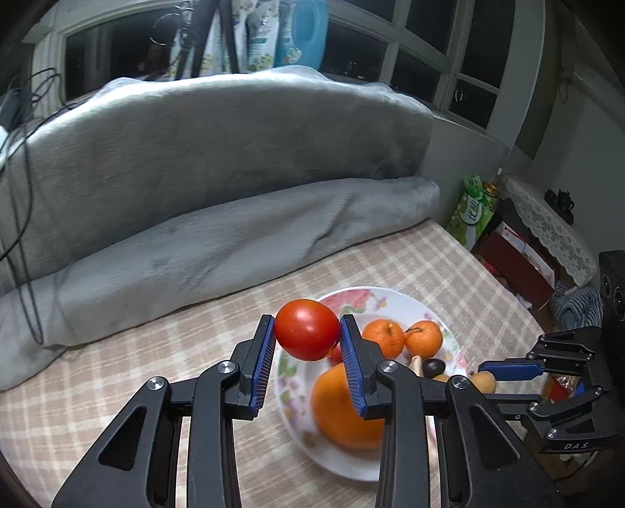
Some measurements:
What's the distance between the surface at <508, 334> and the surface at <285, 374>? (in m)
0.317 m
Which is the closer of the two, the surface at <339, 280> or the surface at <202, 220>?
The surface at <202, 220>
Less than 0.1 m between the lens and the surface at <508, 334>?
No
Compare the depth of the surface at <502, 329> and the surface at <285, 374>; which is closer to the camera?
The surface at <285, 374>
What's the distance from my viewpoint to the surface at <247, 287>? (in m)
0.251 m
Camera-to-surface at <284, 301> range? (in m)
0.248 m
